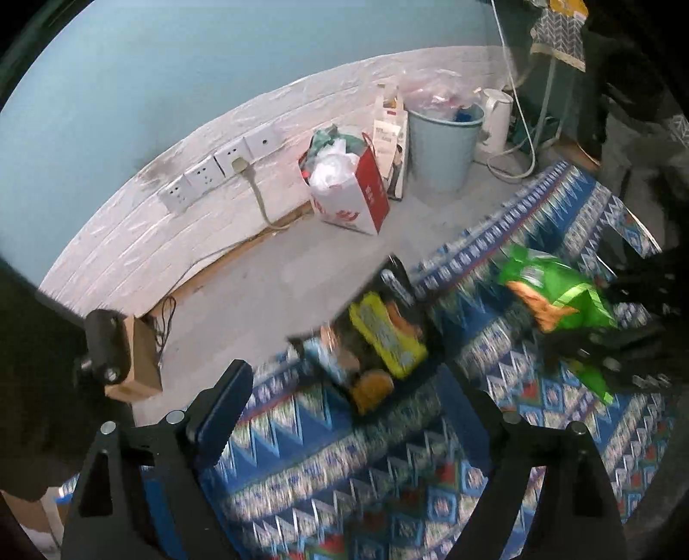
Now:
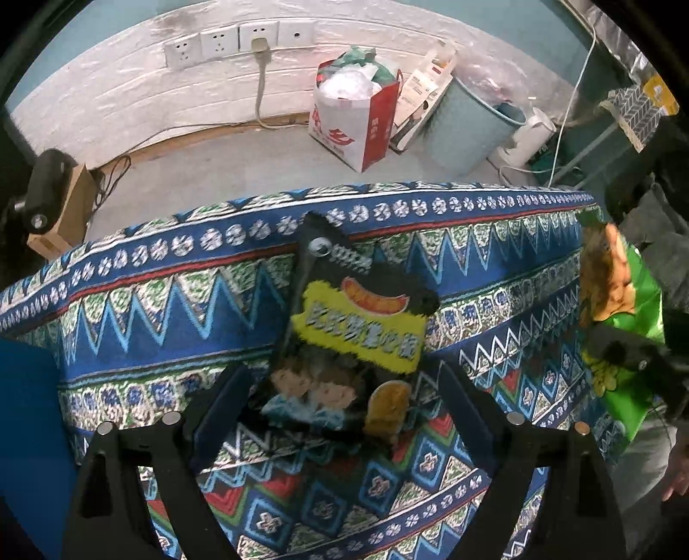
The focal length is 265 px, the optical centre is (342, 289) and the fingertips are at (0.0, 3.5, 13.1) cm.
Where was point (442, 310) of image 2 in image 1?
[476, 343]
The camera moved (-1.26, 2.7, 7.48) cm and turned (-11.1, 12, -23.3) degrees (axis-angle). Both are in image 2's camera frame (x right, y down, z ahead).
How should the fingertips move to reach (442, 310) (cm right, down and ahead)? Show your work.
Match in image 1: (476, 343)
Lens distortion: too large to triangulate
Estimated depth ≈ 16.4 cm
Right of the camera ≈ 6.5 cm
Down from the camera ≈ 1.4 cm
Offset = (right, down, depth) - fingertips = (6.5, 1.4, 16.4) - (0.0, 3.5, 13.1) = (6.5, -2.1, 3.3) cm
Would closing now pinch that exact spot? no
